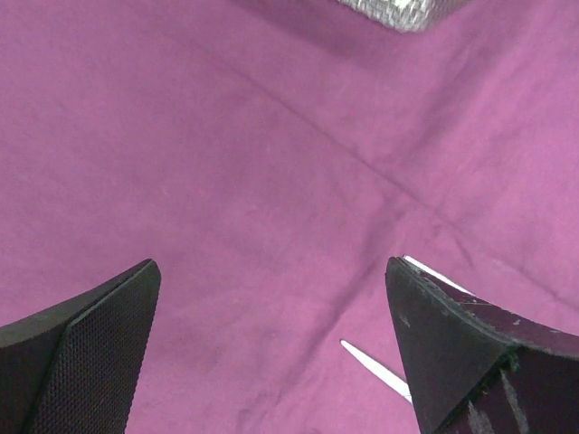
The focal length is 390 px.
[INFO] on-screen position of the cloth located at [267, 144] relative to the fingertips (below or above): Above.
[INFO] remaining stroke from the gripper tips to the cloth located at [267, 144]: 11.2 cm.
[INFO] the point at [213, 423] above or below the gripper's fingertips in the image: Below.
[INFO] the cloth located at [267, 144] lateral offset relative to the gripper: Left by 0.3 cm.
